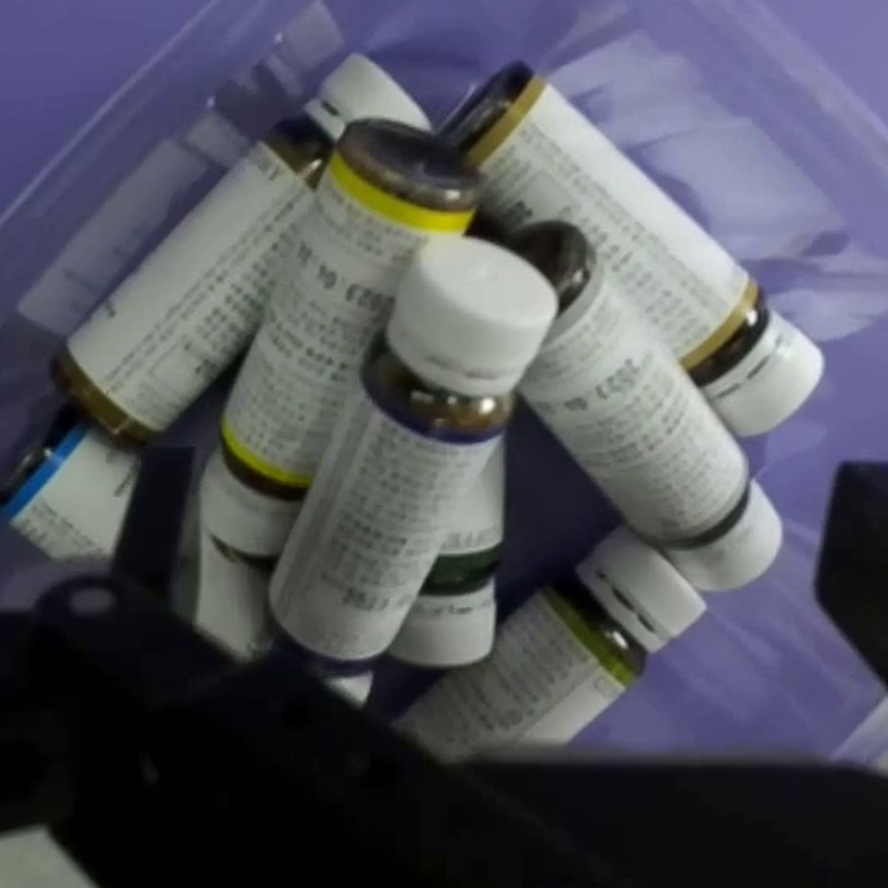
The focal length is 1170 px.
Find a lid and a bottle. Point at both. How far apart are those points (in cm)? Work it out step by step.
Lid: at (474, 307), depth: about 16.2 cm
Bottle: at (558, 172), depth: about 19.7 cm
Gap across the image: about 3.1 cm
Depth gap = 19.7 - 16.2 = 3.5 cm
Total distance = sqrt(gap across the image^2 + depth gap^2) = sqrt(3.1^2 + 3.5^2) = 4.7 cm
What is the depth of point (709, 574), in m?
0.214
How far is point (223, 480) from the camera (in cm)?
20.7
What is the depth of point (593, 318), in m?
0.182
